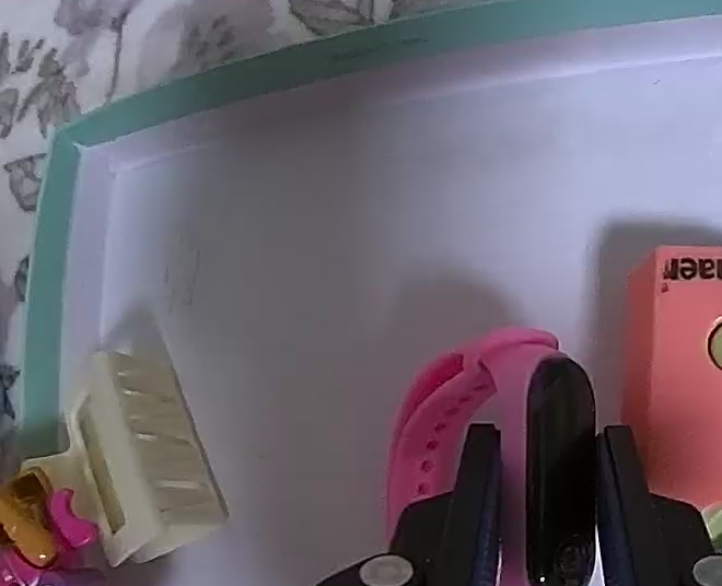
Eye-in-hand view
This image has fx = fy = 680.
Q1. The pink watch at (557, 481) or the teal-rimmed white tray at (439, 22): which one is nearer the camera?
A1. pink watch

Q2. Check whether the distance from the camera to the spot at (711, 552) is below 20 centimetres. (Y/N)
A2. Y

Q3. Which has more distance from the camera: the spot at (2, 126) or the spot at (154, 470)?
A3. spot at (2, 126)

Q4. Work out how far the pink watch at (557, 481) is from the teal-rimmed white tray at (439, 22). Answer in cm. Digits only.
A4. 11.0

Q5. How far is the spot at (138, 211) from where the picture was taken? Answer in cm. Digits only.
A5. 21.9

Q6. depth of the spot at (718, 23)
Answer in cm. Digits only.
A6. 13.8

